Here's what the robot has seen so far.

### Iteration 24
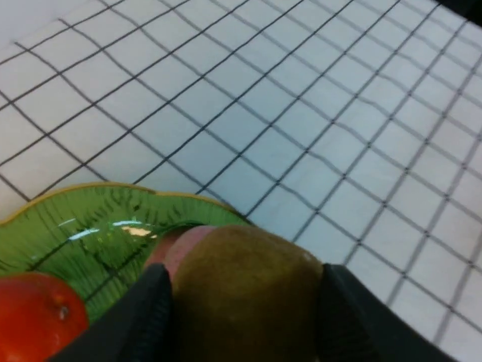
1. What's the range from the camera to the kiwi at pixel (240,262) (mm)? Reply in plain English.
The camera is separated from the kiwi at pixel (240,262) by 110 mm.

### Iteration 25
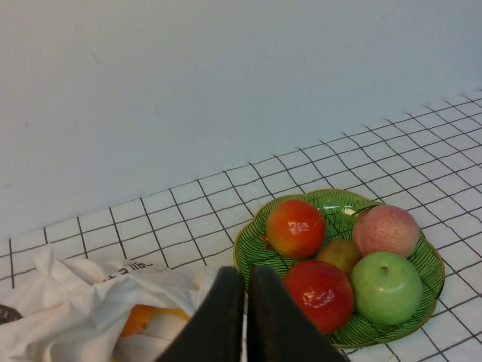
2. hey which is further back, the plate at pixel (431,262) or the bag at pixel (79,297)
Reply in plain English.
Comparing how far the plate at pixel (431,262) and the bag at pixel (79,297) are from the camera, the farther is the plate.
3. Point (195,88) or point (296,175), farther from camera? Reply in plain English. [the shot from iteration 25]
Of point (195,88) and point (296,175), the one sitting further away is point (296,175).
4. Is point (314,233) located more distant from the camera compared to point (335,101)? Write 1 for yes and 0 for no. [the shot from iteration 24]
0
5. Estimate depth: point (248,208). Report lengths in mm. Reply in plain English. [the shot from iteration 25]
The range from the camera to point (248,208) is 700 mm.
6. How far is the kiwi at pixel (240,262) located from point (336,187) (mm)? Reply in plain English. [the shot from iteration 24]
distance from the kiwi at pixel (240,262) to point (336,187) is roughly 297 mm
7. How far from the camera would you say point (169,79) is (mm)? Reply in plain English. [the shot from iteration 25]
The picture puts point (169,79) at a depth of 623 mm.
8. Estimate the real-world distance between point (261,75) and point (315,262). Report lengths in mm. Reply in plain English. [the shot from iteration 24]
Measured point to point, point (261,75) and point (315,262) are 367 mm apart.
